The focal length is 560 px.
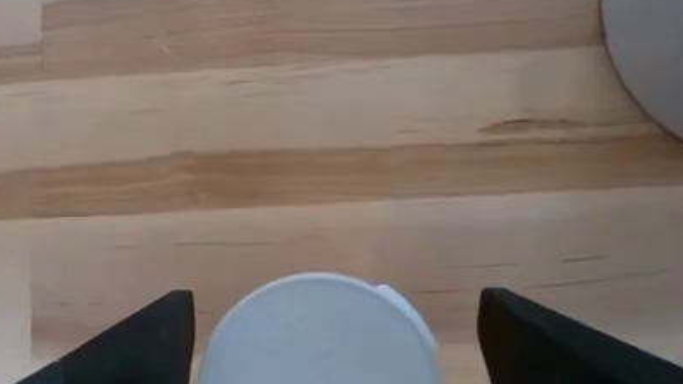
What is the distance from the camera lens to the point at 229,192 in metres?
0.176

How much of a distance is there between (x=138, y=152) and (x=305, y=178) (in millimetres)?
55

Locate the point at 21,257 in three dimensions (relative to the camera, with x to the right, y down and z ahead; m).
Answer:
(-0.104, 0.021, 0.170)

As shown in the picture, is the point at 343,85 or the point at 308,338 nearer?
the point at 308,338

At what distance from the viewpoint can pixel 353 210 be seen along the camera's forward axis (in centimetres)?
17.7

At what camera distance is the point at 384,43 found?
0.185m

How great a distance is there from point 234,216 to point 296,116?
0.038 metres

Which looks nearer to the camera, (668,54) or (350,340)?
(350,340)

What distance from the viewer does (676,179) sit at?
183mm

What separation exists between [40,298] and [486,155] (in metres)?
0.150

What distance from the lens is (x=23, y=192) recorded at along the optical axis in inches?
6.80

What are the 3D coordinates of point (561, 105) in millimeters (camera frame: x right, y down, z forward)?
(70, -27, 185)

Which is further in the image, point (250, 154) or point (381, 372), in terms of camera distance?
point (250, 154)

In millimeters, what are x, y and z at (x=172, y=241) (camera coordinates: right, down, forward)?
(-54, 16, 173)

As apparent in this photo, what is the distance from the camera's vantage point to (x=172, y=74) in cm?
18.0

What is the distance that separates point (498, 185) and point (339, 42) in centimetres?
6.9

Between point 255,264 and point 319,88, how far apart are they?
0.060 metres

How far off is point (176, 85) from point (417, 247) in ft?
0.308

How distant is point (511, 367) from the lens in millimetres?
94

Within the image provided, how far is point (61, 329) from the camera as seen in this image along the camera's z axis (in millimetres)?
167

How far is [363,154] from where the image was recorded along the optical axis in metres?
0.180
